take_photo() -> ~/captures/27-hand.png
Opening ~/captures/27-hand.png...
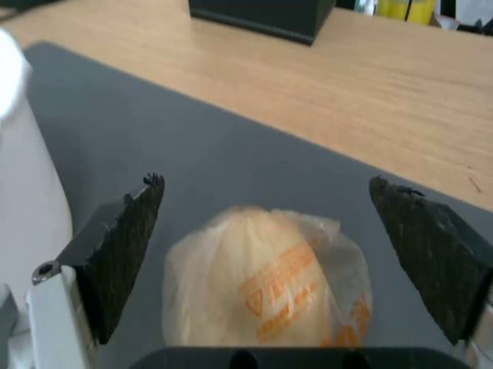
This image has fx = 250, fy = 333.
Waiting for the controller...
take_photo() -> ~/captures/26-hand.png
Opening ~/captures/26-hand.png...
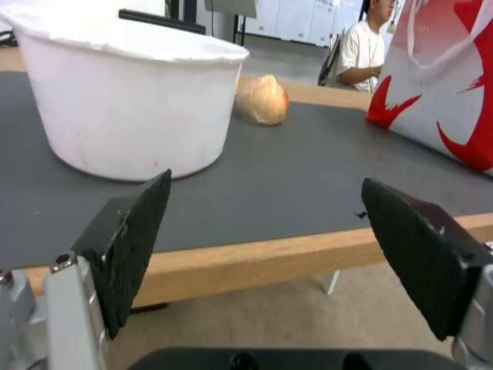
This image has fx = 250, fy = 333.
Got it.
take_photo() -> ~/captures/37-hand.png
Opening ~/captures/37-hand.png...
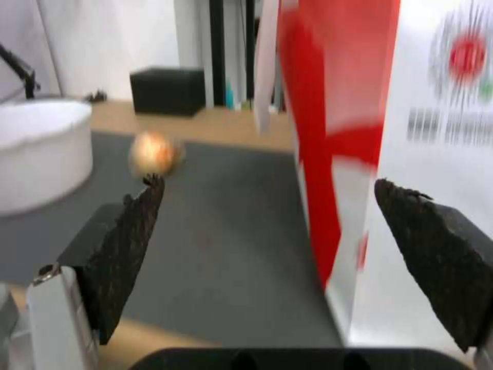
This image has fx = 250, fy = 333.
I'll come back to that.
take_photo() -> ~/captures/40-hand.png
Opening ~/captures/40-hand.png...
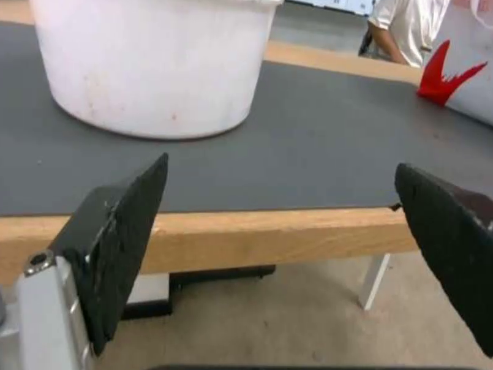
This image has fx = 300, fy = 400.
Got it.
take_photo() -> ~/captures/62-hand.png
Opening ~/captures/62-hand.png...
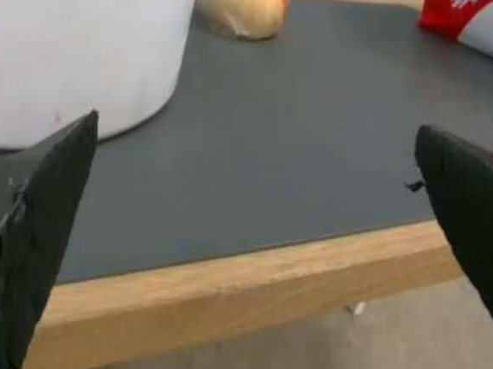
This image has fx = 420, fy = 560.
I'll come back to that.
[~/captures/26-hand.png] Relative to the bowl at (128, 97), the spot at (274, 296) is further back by 99.7cm.
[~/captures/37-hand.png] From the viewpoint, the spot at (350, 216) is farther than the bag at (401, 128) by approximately 3.3cm.
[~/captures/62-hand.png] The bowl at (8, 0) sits 18.9cm from the camera.
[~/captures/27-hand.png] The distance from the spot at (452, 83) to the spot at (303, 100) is 16.8cm.
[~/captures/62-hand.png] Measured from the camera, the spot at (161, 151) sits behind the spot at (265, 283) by 5.0cm.
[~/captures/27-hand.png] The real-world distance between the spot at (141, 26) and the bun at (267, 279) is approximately 37.8cm.
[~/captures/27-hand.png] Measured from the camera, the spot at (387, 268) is 15.7cm away.
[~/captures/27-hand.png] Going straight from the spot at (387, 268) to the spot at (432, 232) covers 8.0cm.
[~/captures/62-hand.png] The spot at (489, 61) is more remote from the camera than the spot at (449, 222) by 40.3cm.
